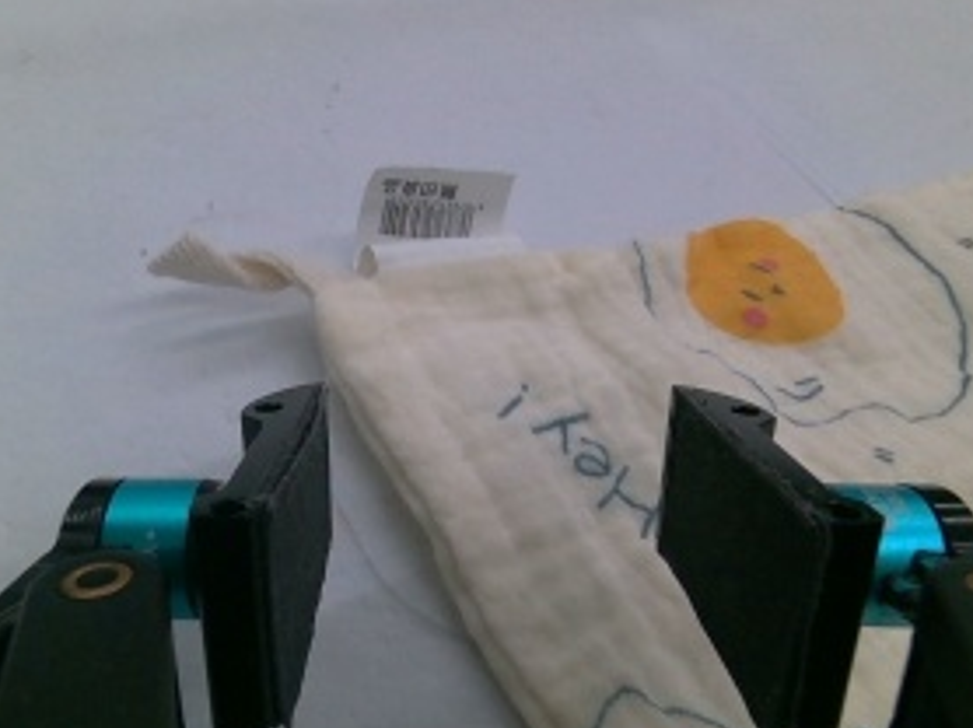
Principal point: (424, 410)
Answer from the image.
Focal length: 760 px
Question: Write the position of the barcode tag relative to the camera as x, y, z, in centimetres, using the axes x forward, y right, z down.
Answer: [15.7, 0.0, -4.2]

